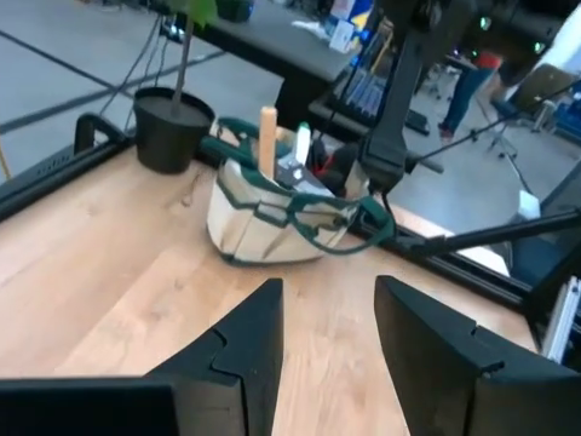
Find out if the point at (477, 210) is farther than 4000 mm from the camera
no
Can you tell me whether the point at (21, 115) or the point at (3, 214) is closer to the camera?
point at (3, 214)
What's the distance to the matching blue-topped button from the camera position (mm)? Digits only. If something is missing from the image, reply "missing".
missing
